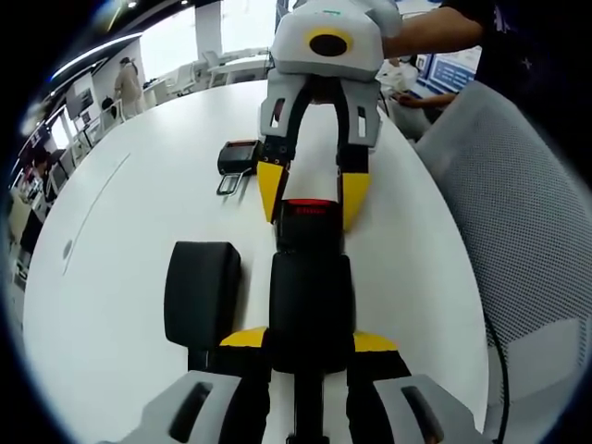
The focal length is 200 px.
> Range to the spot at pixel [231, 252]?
The depth of the spot at pixel [231, 252] is 12.5 centimeters.
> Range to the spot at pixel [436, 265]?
The depth of the spot at pixel [436, 265] is 15.5 centimeters.
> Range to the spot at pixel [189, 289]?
The depth of the spot at pixel [189, 289] is 10.8 centimeters.
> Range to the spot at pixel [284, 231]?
The depth of the spot at pixel [284, 231] is 14.5 centimeters.
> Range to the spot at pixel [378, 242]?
The depth of the spot at pixel [378, 242] is 16.6 centimeters.
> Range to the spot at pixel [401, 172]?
The depth of the spot at pixel [401, 172] is 22.4 centimeters.
